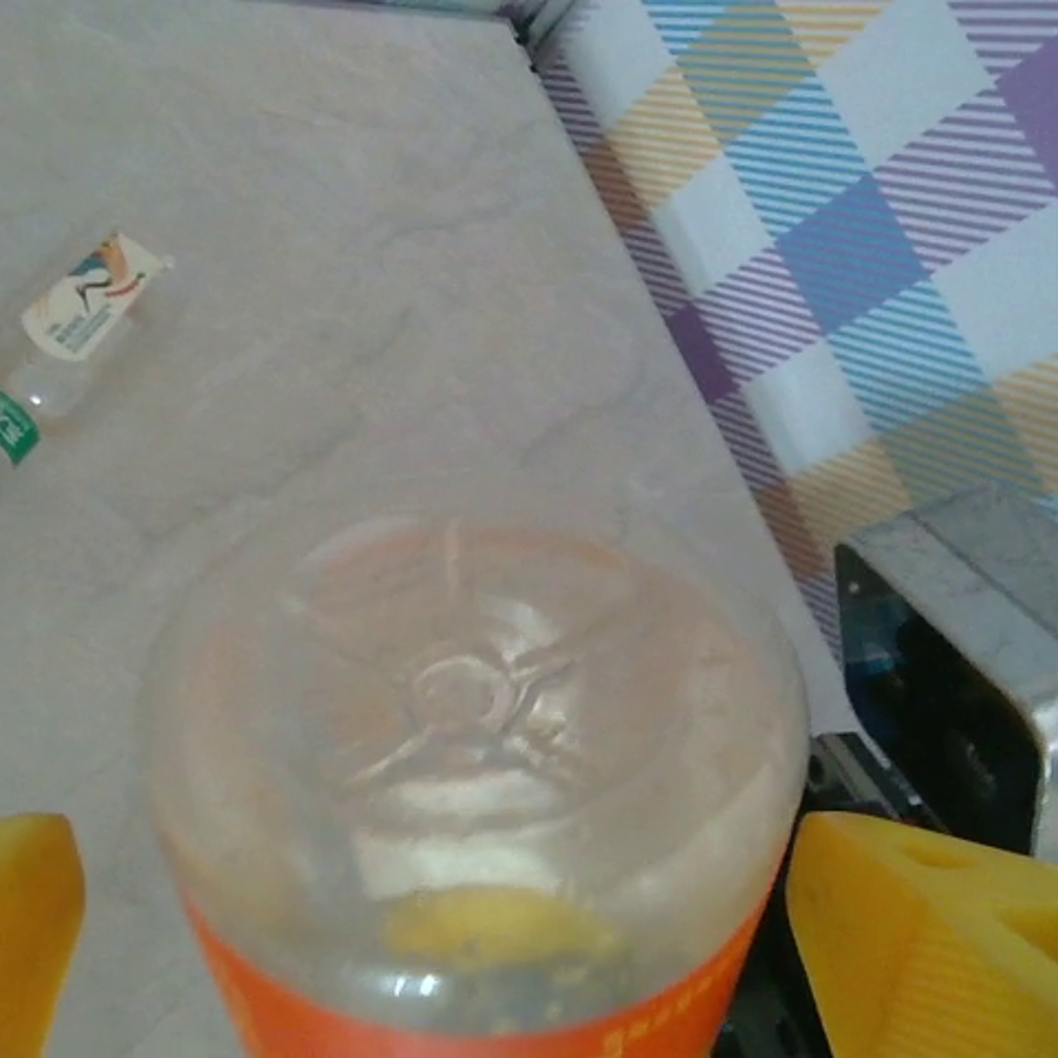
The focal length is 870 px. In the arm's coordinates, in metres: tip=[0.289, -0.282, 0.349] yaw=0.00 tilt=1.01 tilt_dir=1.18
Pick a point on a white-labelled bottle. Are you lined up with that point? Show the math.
White-labelled bottle: at (104, 298)
Spot straight below the gripper: (12, 921)
Offset right in the picture ≈ -0.018 m, after correcting for the viewing angle (in raw pixels, the point is right of the landing spot)
Offset up in the picture ≈ 0.259 m
Picture right, in the arm's axes = (cos(yaw), sin(yaw)) = (cos(0.00), sin(0.00)) = (1.000, 0.000)
Picture up, in the arm's axes = (-sin(yaw), cos(yaw)) = (0.000, 1.000)
Move = offset right * picture right + offset up * picture up = -0.018 * (1.000, 0.000) + 0.259 * (0.000, 1.000) = (-0.018, 0.259) m
Target = tip + move = (0.289, -0.282) + (-0.018, 0.259) = (0.271, -0.023) m
Distance to move = sqrt((-0.018)^2 + 0.259^2) = 0.260 m
Lined up (within 0.02 m)? 0.260 >= 0.02, so no
